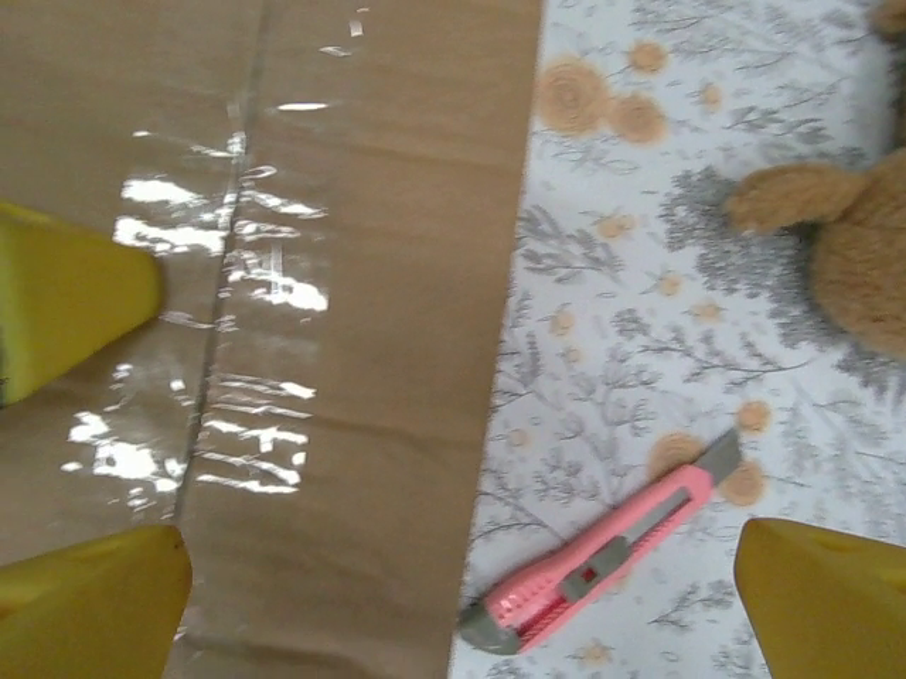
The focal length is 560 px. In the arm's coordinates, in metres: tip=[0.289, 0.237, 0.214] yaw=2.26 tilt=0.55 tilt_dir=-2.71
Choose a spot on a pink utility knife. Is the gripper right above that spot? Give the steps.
Pink utility knife: at (609, 560)
Where the gripper would land: (440, 509)
Offset right in the image ≈ 0.109 m
Offset up in the image ≈ -0.065 m
Image right, in the arm's axes = (cos(yaw), sin(yaw)) = (cos(2.26), sin(2.26)) = (-0.636, 0.772)
Image up, in the arm's axes = (-sin(yaw), cos(yaw)) = (-0.772, -0.636)
Move = offset right × image right + offset up × image up = 0.109 × (-0.636, 0.772) + (-0.065) × (-0.772, -0.636) = (-0.019, 0.125) m
New position = tip + move = (0.289, 0.237) + (-0.019, 0.125) = (0.270, 0.362) m
Distance to move = √((-0.019)² + 0.125²) = 0.126 m
Lined up (within 0.02 m)? 0.126 ≥ 0.02, so no
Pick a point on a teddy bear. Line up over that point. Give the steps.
Teddy bear: at (850, 241)
Where the gripper would land: (440, 509)
Offset right in the image ≈ 0.233 m
Offset up in the image ≈ 0.100 m
Image right, in the arm's axes = (cos(yaw), sin(yaw)) = (cos(2.26), sin(2.26)) = (-0.636, 0.772)
Image up, in the arm's axes = (-sin(yaw), cos(yaw)) = (-0.772, -0.636)
Move = offset right × image right + offset up × image up = 0.233 × (-0.636, 0.772) + 0.100 × (-0.772, -0.636) = (-0.225, 0.116) m
New position = tip + move = (0.289, 0.237) + (-0.225, 0.116) = (0.064, 0.353) m
Distance to move = √((-0.225)² + 0.116²) = 0.253 m
Lined up before moving (within 0.02 m)? 0.253 ≥ 0.02, so no
